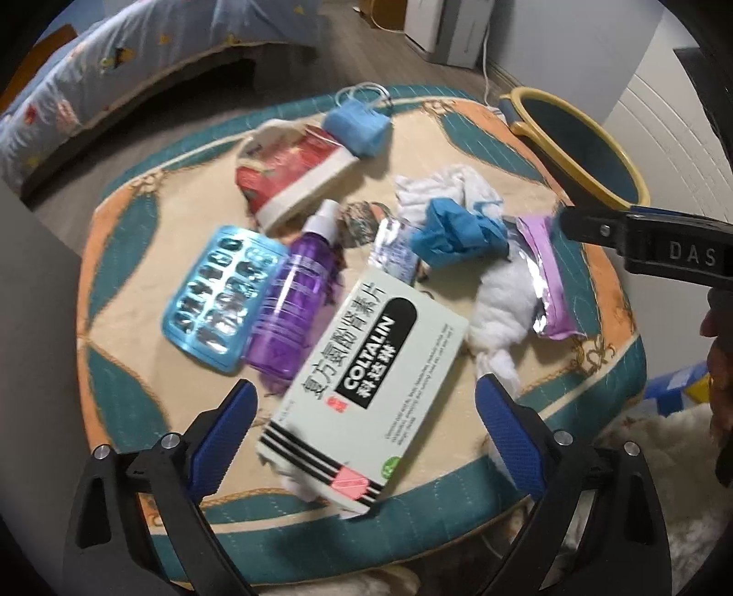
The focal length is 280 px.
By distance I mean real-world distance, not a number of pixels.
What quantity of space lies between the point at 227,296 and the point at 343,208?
110mm

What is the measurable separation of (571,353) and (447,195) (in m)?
0.155

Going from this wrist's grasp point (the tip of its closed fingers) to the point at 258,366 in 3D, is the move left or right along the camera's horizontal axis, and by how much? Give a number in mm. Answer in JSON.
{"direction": "left", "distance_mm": 60}

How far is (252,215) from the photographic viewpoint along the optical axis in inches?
8.10

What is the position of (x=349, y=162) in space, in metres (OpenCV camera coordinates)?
(-0.015, -0.113, 0.208)

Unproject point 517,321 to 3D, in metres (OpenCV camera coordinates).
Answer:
(0.089, 0.011, 0.151)

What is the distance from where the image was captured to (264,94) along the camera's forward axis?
2.163 feet

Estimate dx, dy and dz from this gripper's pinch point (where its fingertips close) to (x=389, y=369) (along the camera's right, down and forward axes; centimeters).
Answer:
(1.2, 0.0, 1.6)

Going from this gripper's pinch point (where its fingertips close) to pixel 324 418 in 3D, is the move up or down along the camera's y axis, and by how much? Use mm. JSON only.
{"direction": "down", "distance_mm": 25}

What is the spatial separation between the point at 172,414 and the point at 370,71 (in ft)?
3.554

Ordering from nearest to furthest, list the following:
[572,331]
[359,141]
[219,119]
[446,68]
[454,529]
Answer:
1. [454,529]
2. [572,331]
3. [359,141]
4. [219,119]
5. [446,68]

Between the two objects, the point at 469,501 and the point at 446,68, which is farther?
the point at 446,68

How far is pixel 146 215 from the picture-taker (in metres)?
0.199

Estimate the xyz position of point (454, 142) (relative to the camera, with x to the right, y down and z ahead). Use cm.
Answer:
(8.8, -16.1, 24.2)

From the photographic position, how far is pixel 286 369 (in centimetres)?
15.2

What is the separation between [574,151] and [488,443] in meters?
0.518

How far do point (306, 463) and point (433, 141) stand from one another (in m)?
0.287

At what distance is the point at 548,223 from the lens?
17.8 centimetres

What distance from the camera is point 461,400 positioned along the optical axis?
16.1 cm

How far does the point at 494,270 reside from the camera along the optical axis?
0.164m

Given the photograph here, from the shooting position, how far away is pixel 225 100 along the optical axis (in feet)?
2.138

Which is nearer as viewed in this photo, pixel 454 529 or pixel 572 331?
pixel 454 529

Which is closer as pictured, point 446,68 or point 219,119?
point 219,119

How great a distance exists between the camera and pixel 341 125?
199 millimetres

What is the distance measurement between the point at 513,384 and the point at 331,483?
0.112 m

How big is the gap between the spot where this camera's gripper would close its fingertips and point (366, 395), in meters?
0.017

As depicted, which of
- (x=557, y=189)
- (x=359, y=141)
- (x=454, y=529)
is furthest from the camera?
(x=557, y=189)
